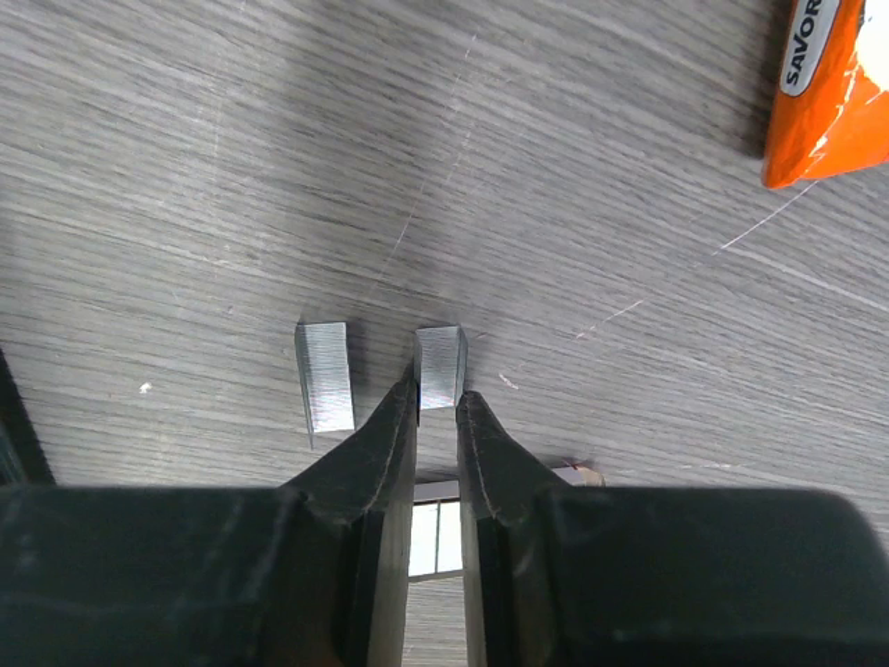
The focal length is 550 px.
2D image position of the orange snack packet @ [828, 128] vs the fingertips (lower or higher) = Higher.
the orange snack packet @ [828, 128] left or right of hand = Right.
